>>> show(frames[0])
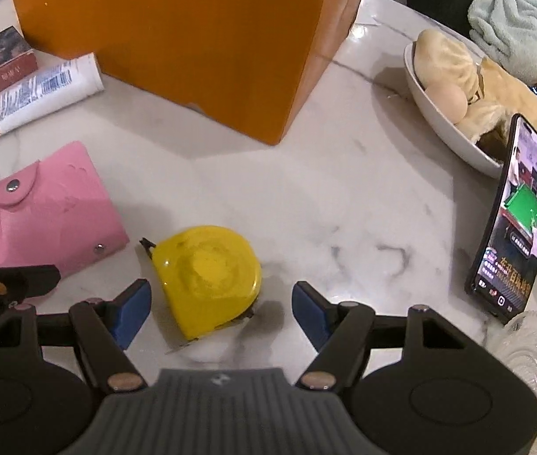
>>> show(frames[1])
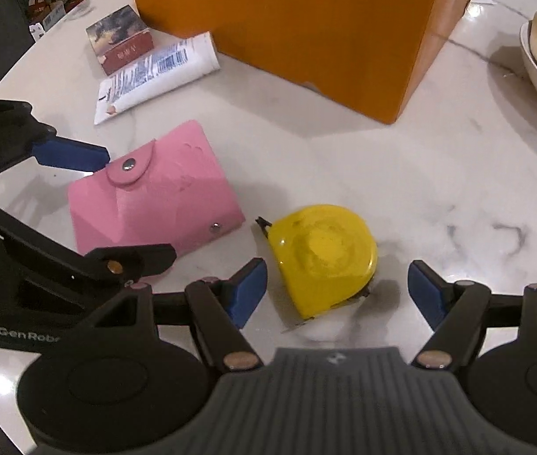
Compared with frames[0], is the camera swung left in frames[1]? yes
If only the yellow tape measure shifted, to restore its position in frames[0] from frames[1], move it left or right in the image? left
